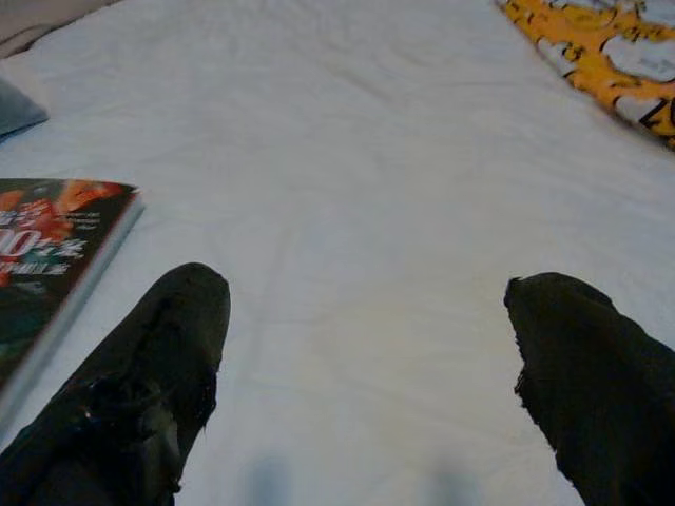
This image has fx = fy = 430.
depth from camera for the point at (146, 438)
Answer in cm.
It's 6.1cm away.
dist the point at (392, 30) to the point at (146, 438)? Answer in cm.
Estimated: 75.3cm.
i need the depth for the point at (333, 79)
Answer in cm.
It's about 54.0cm away.
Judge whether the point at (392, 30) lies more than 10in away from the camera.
Yep.
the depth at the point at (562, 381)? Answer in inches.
Estimated at 3.1in.
